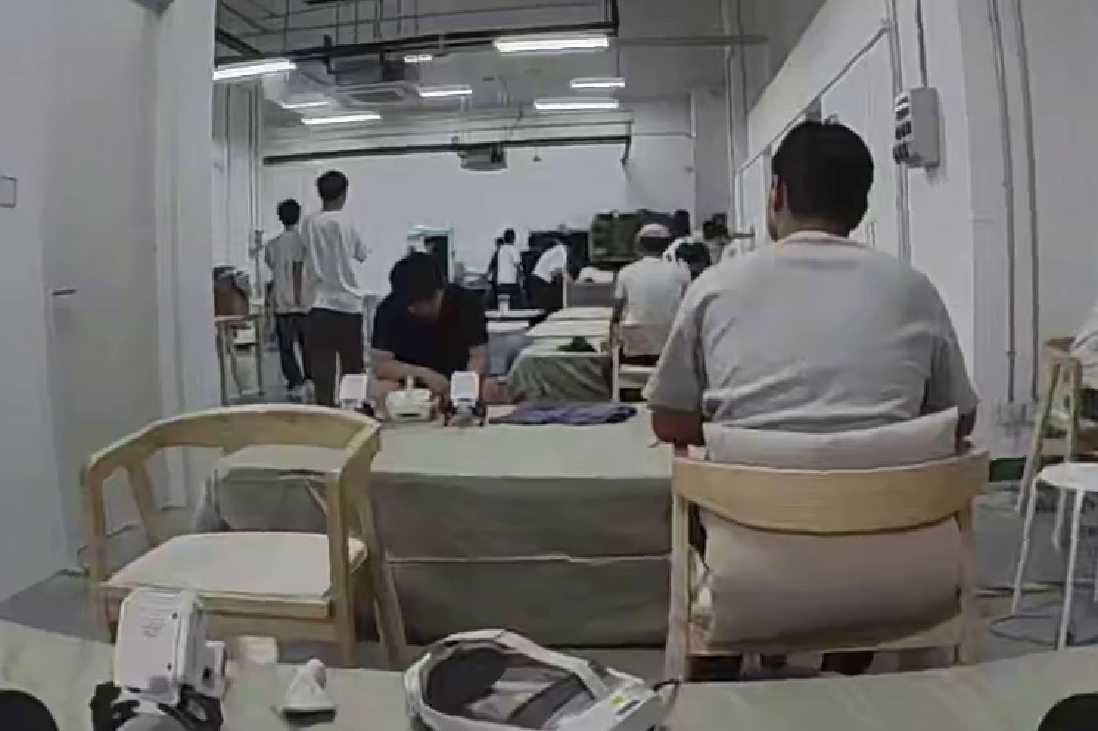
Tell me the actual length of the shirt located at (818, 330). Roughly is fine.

49cm

